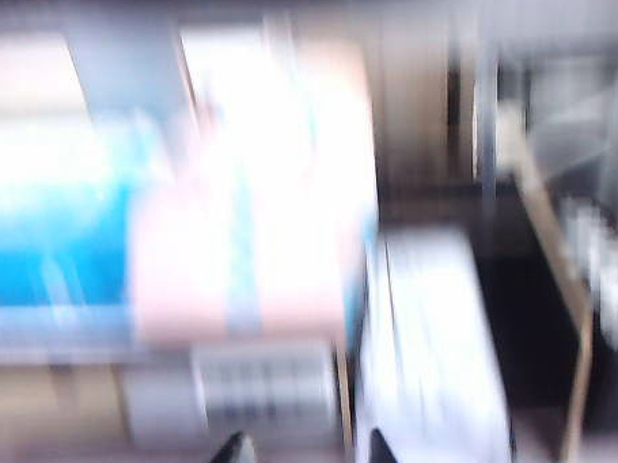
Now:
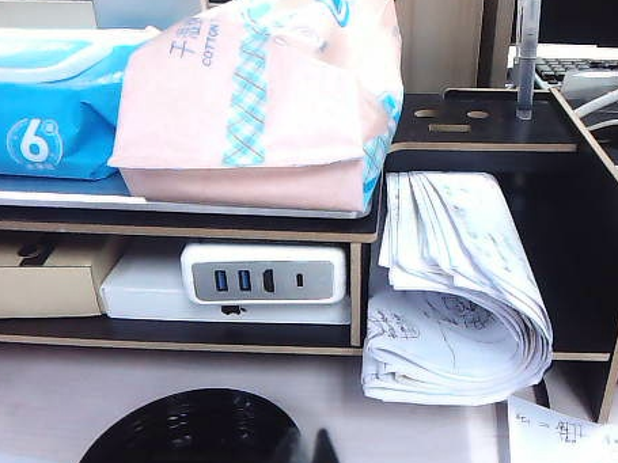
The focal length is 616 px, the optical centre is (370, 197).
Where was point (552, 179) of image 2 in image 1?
[514, 260]
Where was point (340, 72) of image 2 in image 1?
[319, 223]
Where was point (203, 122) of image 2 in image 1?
[205, 281]
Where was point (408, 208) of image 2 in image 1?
[386, 314]
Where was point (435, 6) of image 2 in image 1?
[403, 95]
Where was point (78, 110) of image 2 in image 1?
[95, 267]
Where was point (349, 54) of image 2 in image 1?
[327, 188]
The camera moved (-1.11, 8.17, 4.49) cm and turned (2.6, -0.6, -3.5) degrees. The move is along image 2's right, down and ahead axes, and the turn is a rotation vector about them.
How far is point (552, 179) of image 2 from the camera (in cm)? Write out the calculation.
In image 1: (514, 260)
Lens distortion: small
Without the rotation = (514, 260) rotated by (-2.6, 0.6, 3.5) degrees = (517, 298)
Disparity in y = 298 - 179 = 119 px
Pixels from centre = 298 - 197 = 101 px
Depth = (focal length * move down - pixels from centre * move ahead) / disparity = (616 * 8.17 - 101 * 4.49) / 119 = (5032.72 - 453.49) / 119 = 4579.23 / 119 = 38.5 cm
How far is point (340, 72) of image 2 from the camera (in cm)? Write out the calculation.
In image 1: (319, 223)
Lens distortion: small
Without the rotation = (319, 223) rotated by (-2.6, 0.6, 3.5) degrees = (323, 248)
Disparity in y = 248 - 72 = 176 px
Pixels from centre = 248 - 197 = 51 px
Depth = (focal length * move down - pixels from centre * move ahead) / disparity = (616 * 8.17 - 51 * 4.49) / 176 = (5032.72 - 228.99) / 176 = 4803.73 / 176 = 27.3 cm
